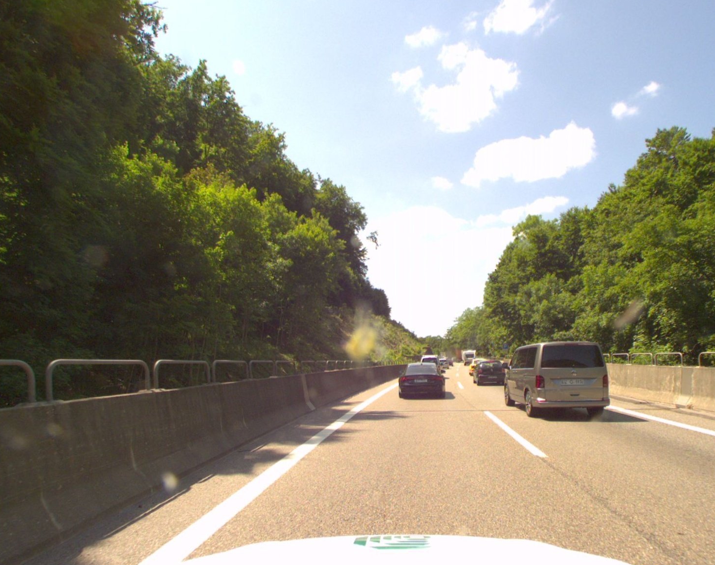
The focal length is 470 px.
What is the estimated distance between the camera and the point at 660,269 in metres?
24.5

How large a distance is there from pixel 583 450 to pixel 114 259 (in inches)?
1156

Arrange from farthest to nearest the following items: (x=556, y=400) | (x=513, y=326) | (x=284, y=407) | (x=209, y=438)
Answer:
(x=513, y=326)
(x=284, y=407)
(x=556, y=400)
(x=209, y=438)

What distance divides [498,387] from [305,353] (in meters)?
38.4

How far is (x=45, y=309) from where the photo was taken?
66.2ft

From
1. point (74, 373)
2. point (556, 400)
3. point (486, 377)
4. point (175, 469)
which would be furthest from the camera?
point (486, 377)

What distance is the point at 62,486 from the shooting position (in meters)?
4.29

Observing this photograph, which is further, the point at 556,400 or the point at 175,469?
the point at 556,400

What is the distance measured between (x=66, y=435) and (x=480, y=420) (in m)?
8.99

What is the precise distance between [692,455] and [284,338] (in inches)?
2294

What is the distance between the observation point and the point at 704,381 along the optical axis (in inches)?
478

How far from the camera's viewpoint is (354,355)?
6582cm

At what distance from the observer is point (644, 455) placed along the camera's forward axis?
6695 mm

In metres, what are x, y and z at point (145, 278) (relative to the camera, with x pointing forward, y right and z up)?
(29.19, -12.45, 0.06)

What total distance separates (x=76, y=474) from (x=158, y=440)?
159 cm

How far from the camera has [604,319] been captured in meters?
31.3

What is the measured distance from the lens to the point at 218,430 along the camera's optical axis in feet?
25.7

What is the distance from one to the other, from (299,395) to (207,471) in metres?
7.00

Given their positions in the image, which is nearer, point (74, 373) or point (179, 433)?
point (179, 433)

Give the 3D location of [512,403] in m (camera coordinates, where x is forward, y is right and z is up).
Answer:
(14.27, 4.90, -3.76)

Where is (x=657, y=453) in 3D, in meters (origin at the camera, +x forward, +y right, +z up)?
(6.69, 4.59, -2.57)

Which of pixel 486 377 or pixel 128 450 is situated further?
pixel 486 377

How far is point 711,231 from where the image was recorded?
73.3ft
